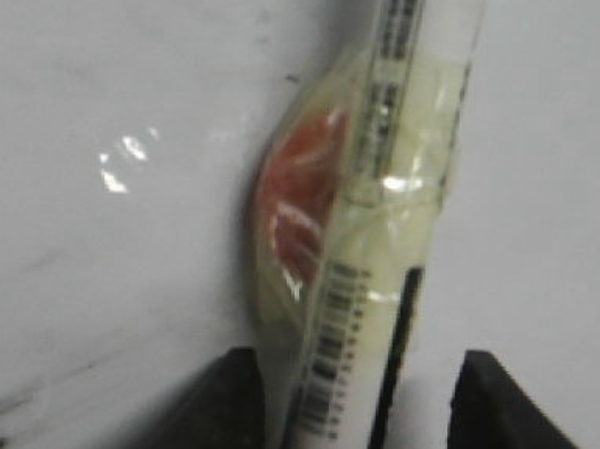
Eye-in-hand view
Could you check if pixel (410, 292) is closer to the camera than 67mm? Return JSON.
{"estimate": false}
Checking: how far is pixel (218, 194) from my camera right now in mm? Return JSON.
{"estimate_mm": 115}
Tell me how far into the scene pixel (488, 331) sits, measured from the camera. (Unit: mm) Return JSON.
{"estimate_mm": 131}
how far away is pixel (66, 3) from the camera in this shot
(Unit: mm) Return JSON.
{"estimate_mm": 106}
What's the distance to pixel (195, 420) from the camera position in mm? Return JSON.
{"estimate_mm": 93}
